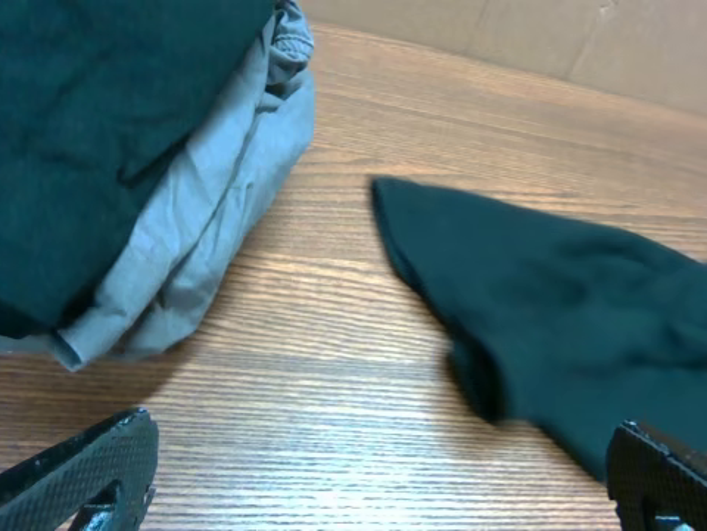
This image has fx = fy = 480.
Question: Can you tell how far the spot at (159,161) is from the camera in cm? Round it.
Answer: The depth of the spot at (159,161) is 18 centimetres.

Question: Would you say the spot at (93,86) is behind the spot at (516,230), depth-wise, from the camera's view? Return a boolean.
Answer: false

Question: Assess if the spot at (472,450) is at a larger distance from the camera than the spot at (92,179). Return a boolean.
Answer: true

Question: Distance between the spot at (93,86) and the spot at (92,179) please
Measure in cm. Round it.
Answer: Straight-line distance, the spot at (93,86) to the spot at (92,179): 3 centimetres.

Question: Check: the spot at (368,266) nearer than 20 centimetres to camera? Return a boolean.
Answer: false

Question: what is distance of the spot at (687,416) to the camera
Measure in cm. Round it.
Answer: From the viewpoint of this photo, the spot at (687,416) is 28 centimetres away.

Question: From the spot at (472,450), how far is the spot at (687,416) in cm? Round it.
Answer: The spot at (472,450) and the spot at (687,416) sit about 15 centimetres from each other.

